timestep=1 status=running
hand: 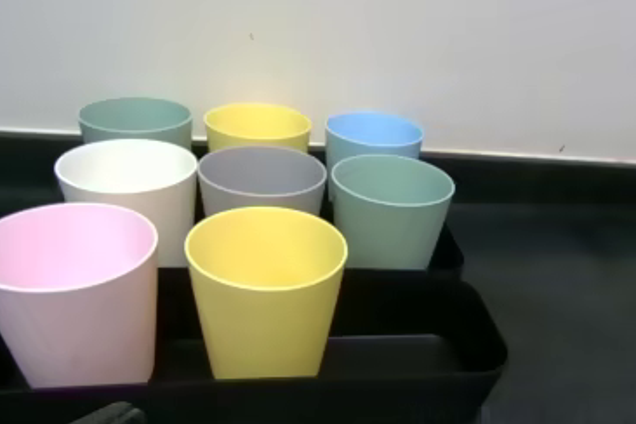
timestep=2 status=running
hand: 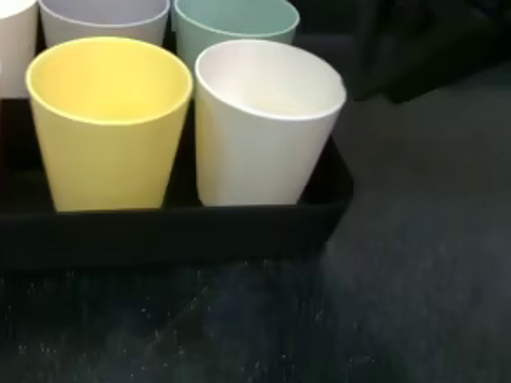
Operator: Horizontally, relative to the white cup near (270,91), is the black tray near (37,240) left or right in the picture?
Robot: left
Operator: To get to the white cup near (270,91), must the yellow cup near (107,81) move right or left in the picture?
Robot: right
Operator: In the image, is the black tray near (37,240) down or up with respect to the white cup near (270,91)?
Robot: down
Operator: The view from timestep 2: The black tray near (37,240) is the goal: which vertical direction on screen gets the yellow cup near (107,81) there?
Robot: down
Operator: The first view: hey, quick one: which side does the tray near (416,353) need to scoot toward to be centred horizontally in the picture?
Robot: left
